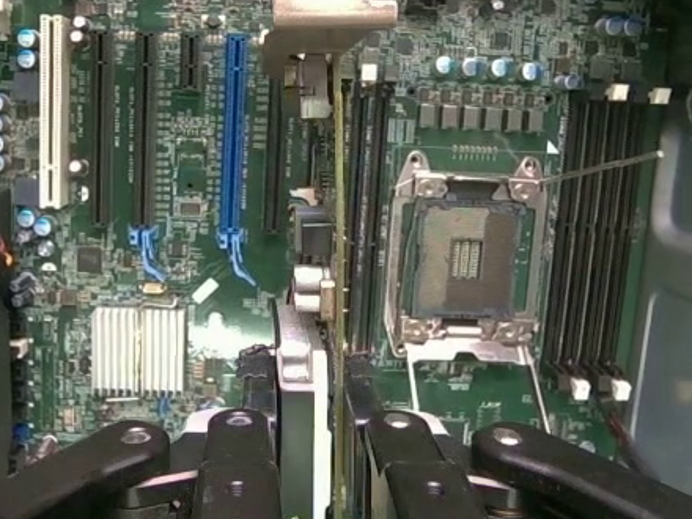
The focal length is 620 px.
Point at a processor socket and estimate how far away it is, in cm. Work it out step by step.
Pixel: (461, 260)
Edge pixels: (459, 353), (469, 175)
Span in pixels = sqrt((469 - 459)^2 + (353 - 175)^2) = 178 px
Actual span: about 8.6 cm
Distance = focal length * actual span / span in pixels = 620 * 8.6 / 178 = 30.0 cm
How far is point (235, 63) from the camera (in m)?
0.280
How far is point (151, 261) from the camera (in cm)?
29.3
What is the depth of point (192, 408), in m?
0.306
